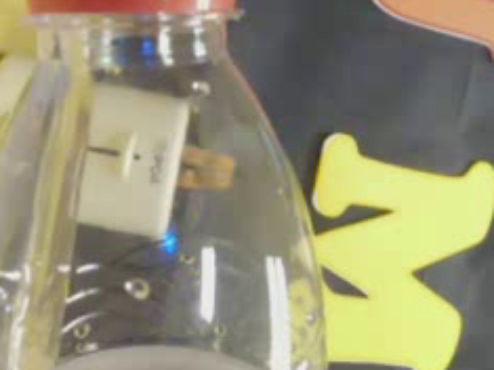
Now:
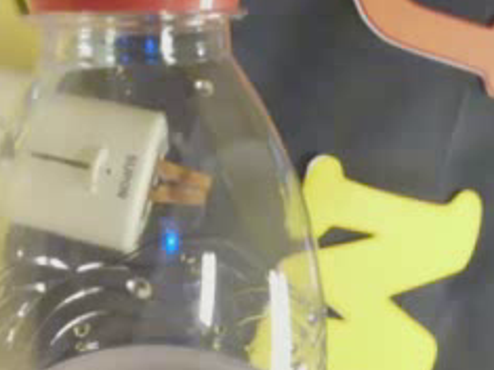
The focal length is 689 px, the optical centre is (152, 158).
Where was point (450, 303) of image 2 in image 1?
[472, 275]
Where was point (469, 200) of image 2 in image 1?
[484, 171]
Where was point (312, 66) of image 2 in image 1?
[320, 45]
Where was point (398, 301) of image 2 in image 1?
[419, 276]
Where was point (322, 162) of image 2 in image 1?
[337, 140]
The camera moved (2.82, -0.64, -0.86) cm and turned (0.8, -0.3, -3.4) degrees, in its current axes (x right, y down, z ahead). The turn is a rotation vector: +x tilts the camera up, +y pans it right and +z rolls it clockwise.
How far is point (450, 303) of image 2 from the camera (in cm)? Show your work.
Match in image 1: (472, 275)
Lens distortion: too large to triangulate
Estimated depth ≈ 92.7 cm
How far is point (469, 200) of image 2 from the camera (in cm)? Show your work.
Match in image 1: (484, 171)
Lens distortion: too large to triangulate
Estimated depth ≈ 92.5 cm
